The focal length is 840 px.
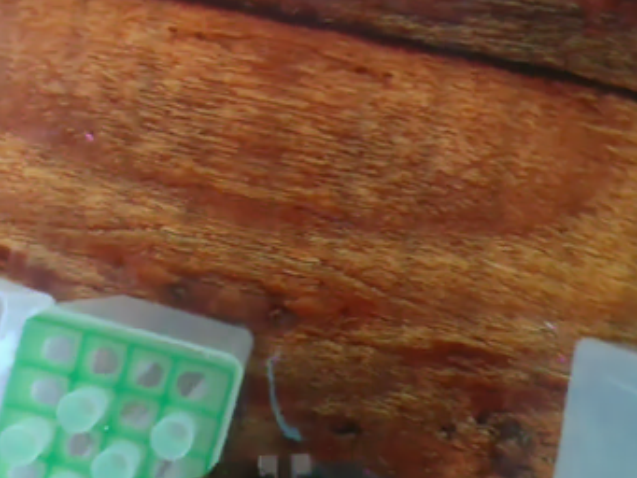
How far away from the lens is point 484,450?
44.5cm

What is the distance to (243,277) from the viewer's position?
45.0cm

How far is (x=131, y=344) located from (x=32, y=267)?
160mm

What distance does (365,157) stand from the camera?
0.45m

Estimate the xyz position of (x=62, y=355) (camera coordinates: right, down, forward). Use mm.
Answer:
(-97, 44, 320)

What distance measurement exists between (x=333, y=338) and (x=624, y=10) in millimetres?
231

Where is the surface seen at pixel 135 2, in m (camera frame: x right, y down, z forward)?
(-0.099, -0.128, 0.454)

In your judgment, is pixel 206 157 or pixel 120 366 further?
pixel 206 157

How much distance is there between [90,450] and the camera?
0.32m

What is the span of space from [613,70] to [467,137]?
8.3 cm

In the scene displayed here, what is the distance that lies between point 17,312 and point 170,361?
6.3 cm

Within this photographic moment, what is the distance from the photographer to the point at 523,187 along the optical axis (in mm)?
447

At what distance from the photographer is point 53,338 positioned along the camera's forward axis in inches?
12.62

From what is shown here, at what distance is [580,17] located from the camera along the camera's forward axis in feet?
1.47

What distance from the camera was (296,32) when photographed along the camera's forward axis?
0.45 metres

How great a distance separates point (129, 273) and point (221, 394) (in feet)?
0.51

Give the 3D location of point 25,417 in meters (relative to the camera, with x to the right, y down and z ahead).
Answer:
(-0.112, 0.068, 0.319)

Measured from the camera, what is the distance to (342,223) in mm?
449

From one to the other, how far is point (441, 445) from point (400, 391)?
35 mm

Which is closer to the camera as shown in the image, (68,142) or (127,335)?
(127,335)

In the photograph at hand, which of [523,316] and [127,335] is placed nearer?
[127,335]
